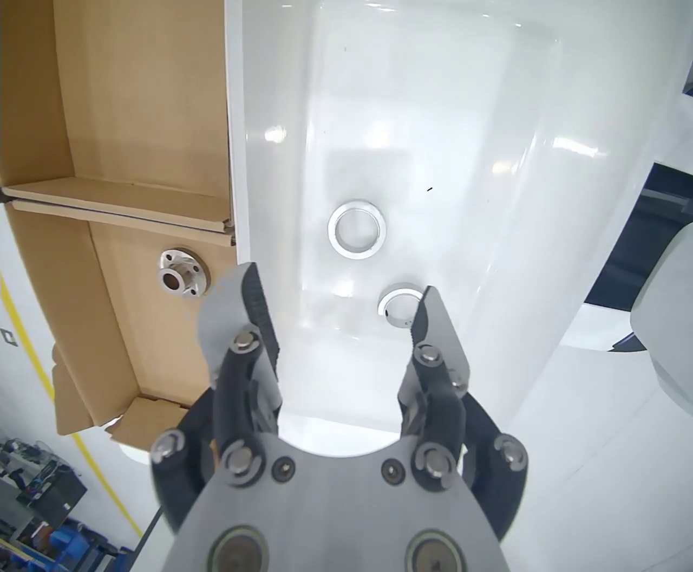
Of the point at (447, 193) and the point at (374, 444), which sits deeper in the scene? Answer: the point at (374, 444)
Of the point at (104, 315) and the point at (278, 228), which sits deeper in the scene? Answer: the point at (104, 315)
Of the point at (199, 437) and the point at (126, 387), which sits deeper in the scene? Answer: the point at (126, 387)
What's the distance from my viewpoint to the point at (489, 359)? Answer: 27.2 cm
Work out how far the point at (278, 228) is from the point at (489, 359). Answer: 25.5 cm
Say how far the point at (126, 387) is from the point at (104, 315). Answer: 12.3 cm
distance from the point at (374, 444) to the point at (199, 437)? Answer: 35.9 cm
